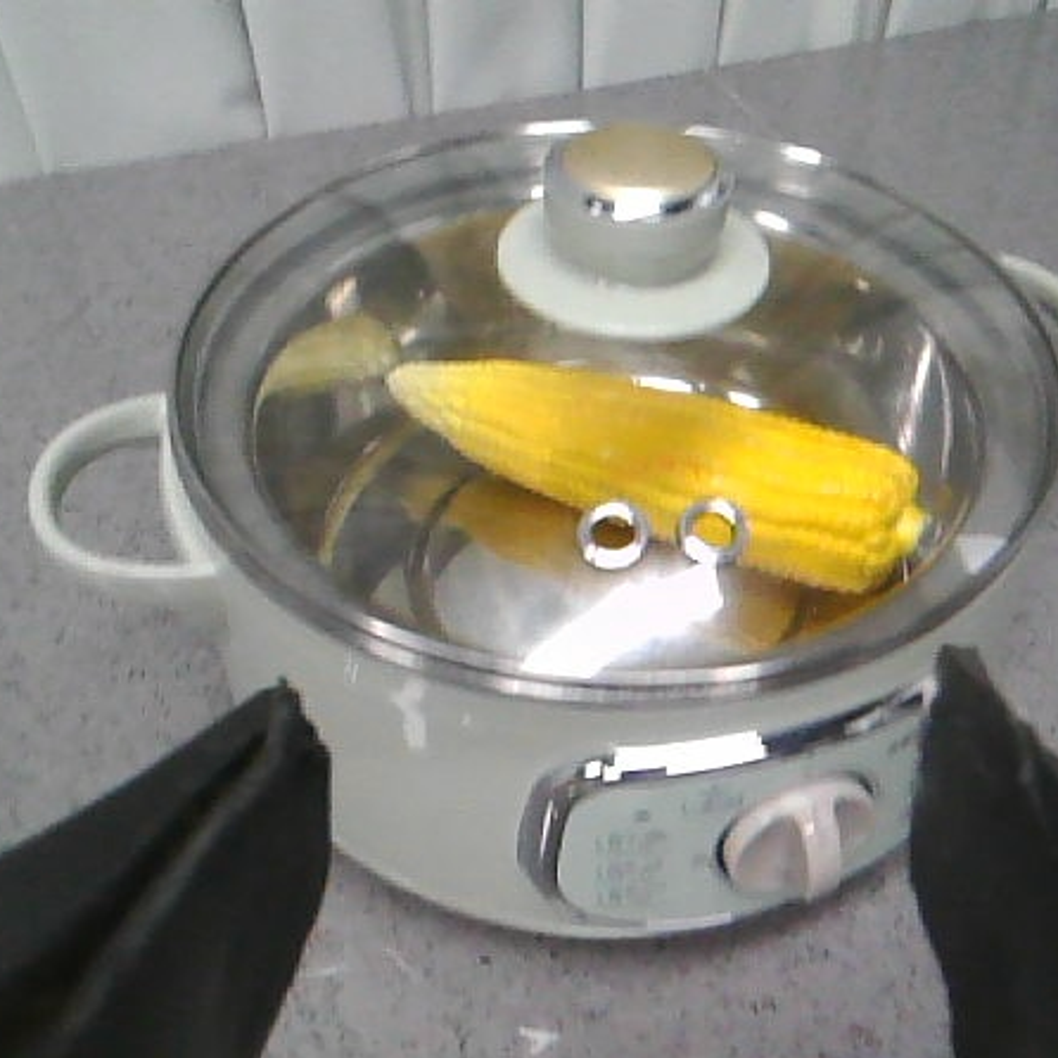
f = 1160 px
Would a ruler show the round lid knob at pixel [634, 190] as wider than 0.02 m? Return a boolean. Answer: True
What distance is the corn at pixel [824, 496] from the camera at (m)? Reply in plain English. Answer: From the viewpoint of this photo, the corn at pixel [824, 496] is 0.346 m away.
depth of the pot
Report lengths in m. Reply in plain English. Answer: The pot sits 0.245 m from the camera.
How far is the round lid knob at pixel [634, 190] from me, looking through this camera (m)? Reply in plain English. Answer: The camera sees the round lid knob at pixel [634, 190] at a depth of 0.269 m.
